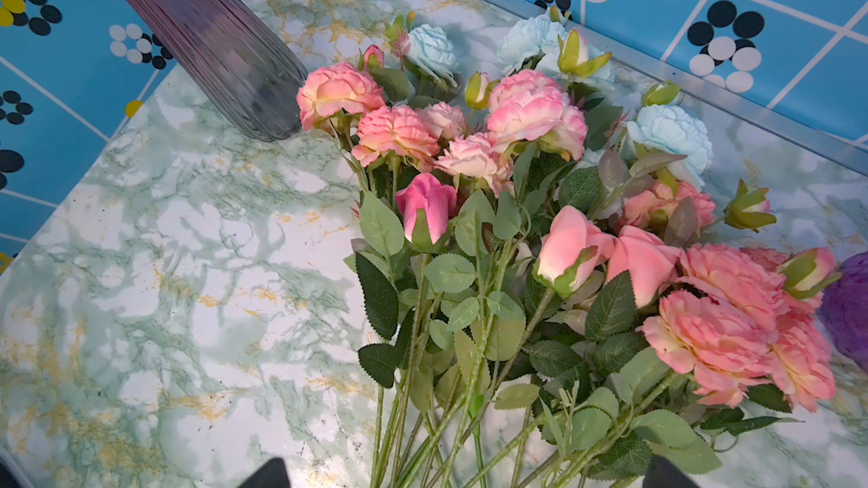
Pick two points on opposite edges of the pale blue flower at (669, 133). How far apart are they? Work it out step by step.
Real size ≈ 6.4 cm
Edge pixels: (640, 110), (709, 166)
Apparent size = √((709 − 640)² + (166 − 110)²) = 89 px
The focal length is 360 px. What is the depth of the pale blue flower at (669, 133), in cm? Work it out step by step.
Depth = focal length × real size / apparent size = 360 × 6.4 / 89 = 25.9 cm
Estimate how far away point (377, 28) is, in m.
0.454
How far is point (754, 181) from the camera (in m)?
0.360
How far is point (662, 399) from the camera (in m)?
0.257
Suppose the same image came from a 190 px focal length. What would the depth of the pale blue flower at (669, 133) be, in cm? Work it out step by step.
Depth = focal length × real size / apparent size = 190 × 6.4 / 89 = 13.7 cm
